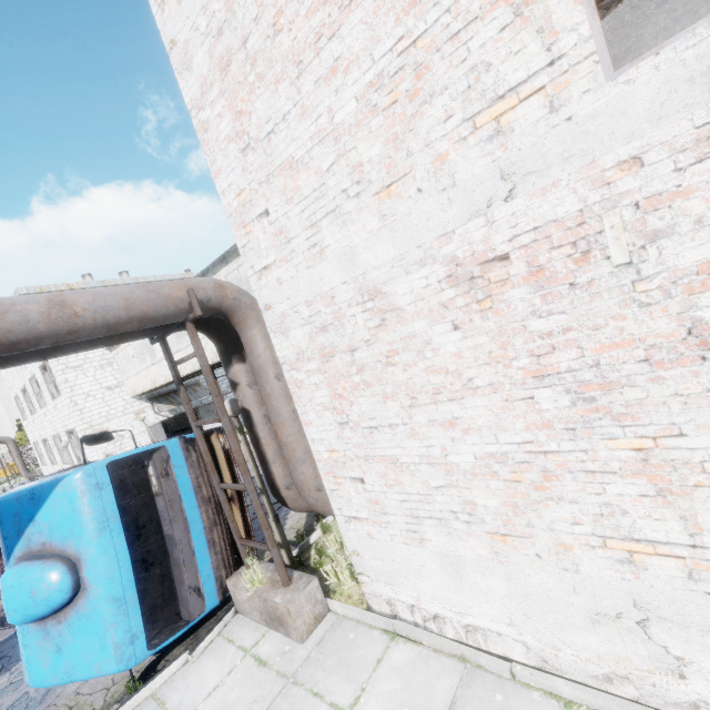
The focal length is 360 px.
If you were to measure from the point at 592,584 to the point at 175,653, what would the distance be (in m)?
6.12

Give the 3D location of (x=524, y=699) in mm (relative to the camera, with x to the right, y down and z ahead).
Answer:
(1623, 3305, 3406)

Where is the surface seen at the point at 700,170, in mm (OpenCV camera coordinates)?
(2008, -1073, 2062)

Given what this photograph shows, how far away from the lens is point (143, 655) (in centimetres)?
496

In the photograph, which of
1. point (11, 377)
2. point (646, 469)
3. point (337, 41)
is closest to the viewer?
point (646, 469)

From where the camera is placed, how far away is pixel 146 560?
657 cm

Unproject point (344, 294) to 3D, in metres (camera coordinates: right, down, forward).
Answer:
(-0.12, -0.66, 3.88)

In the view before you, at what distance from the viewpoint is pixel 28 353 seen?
427 centimetres

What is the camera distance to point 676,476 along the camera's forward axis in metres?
2.52

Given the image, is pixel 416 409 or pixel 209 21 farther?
pixel 209 21

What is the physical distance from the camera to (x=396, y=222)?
3.29 m

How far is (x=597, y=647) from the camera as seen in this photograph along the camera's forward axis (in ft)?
10.5

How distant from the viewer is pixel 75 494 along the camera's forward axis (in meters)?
4.99

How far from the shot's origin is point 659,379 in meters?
2.43

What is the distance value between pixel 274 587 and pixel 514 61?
669 cm

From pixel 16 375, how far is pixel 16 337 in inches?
1220

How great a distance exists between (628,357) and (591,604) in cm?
226

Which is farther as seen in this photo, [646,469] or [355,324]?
[355,324]

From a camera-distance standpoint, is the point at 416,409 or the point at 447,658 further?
the point at 447,658

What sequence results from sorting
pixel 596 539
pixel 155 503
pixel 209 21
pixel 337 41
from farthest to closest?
pixel 155 503 > pixel 209 21 > pixel 337 41 > pixel 596 539

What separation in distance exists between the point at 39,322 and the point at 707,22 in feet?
18.8

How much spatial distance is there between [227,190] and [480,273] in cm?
346

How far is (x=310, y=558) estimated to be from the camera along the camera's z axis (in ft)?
22.5
